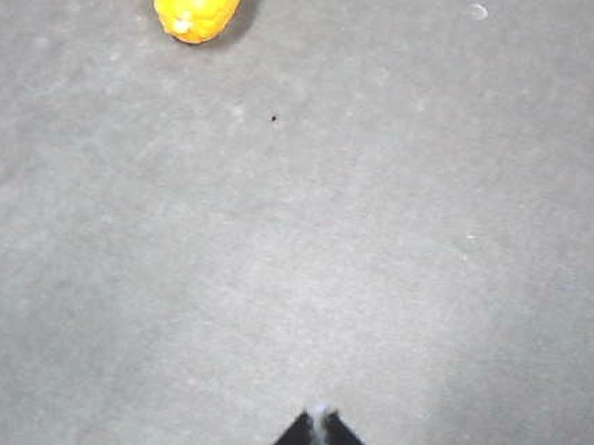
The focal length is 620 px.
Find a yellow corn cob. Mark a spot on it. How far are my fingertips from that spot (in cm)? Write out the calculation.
Where the fingertips would meet: at (321, 426), depth ≈ 13.4 cm
Yellow corn cob: at (193, 6), depth ≈ 37.1 cm
Ahead = object depth - fingertip depth = 37.1 - 13.4 = 23.7 cm
Right of the fingertips ≈ -7.7 cm
Down from the fingertips ≈ -20.5 cm
Straight-line distance = sqrt(ahead^2 + right^2 + down^2) = sqrt(23.7^2 + (-7.7)^2 + (-20.5)^2) = 32.3 cm
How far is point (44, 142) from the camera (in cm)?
35.5
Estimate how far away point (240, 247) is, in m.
0.341
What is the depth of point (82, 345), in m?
0.307
